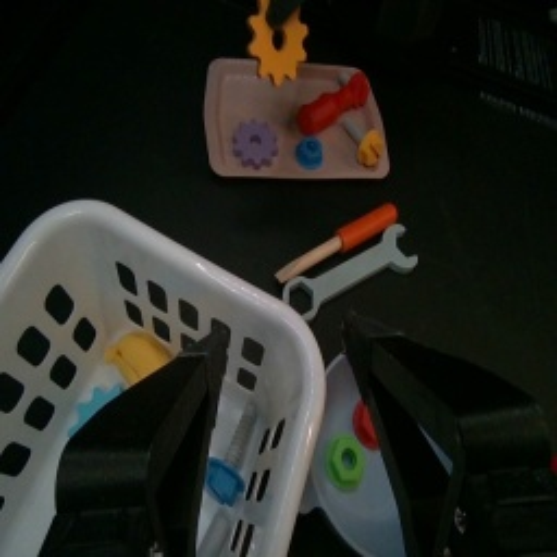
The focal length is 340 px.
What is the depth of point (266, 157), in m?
0.362
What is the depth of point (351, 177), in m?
0.370
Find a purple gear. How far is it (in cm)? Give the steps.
Position in the image: (253, 144)
Endpoints: (231, 144), (277, 144)
Apparent size = 277 - 231 = 46 px
True size ≈ 4.9 cm
Depth = focal length · true size / apparent size = 340 · 4.9 / 46 = 36.2 cm
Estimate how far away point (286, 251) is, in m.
0.336
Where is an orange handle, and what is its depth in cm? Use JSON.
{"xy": [349, 244], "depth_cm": 33.0}
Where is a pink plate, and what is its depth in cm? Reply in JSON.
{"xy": [231, 98], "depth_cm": 39.5}
